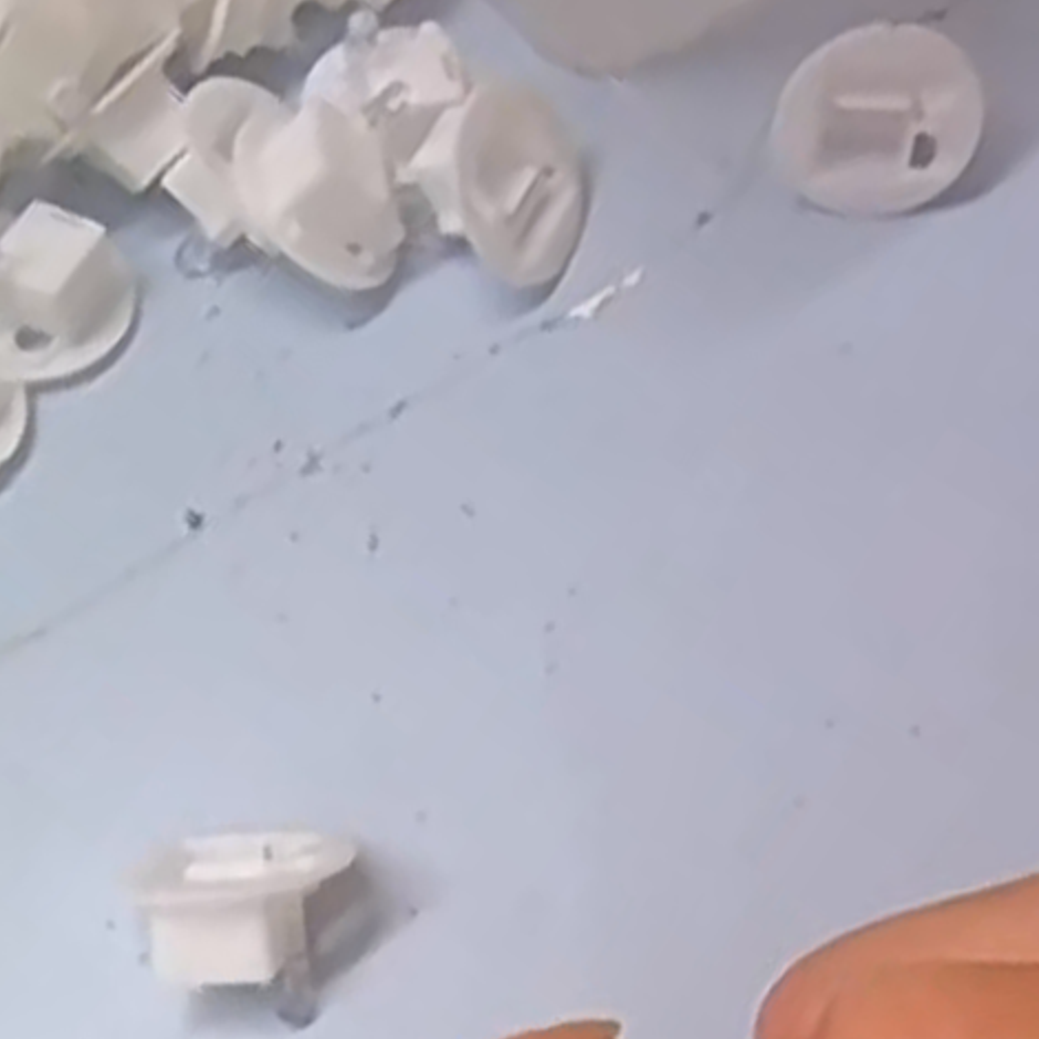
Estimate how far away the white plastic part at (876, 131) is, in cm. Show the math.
Edge pixels: (772, 119), (984, 119)
True size ≈ 3.5 cm
Size in the image = 984 - 772 = 212 px
Focal length ≈ 1770 px
Depth = focal length * true size / size in the image = 1770 * 3.5 / 212 = 29.2 cm
